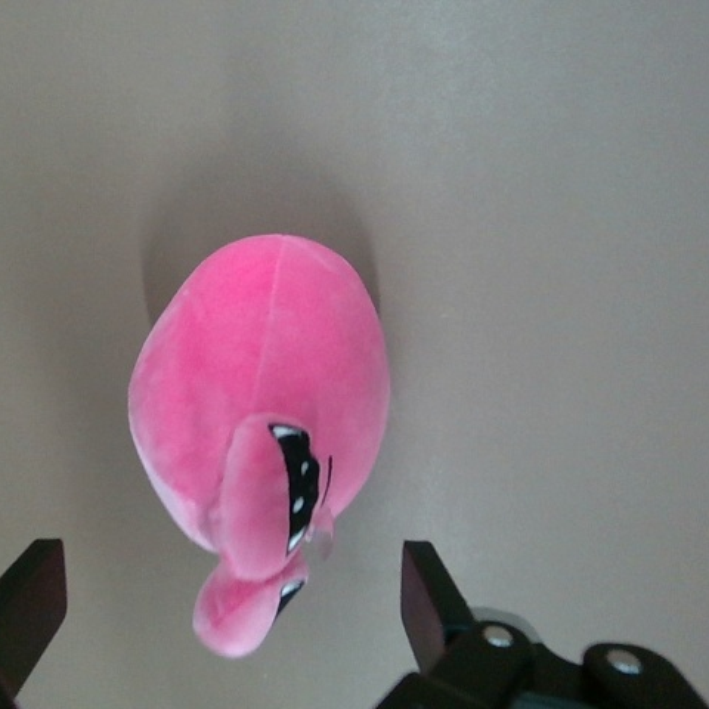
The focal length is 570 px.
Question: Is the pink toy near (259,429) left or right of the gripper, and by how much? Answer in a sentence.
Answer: I need to move sideways to line up with the pink toy near (259,429), and the move is 0.6 cm to the right.

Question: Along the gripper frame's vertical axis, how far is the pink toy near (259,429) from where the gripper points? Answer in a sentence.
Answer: On the wrist cam picture, the pink toy near (259,429) is away from where the fingers aim, vertically, by 3.1 cm up.

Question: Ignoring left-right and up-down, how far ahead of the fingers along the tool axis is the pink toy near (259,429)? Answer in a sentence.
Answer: The approach depth from the fingertips to the pink toy near (259,429) is about 5.8 cm.

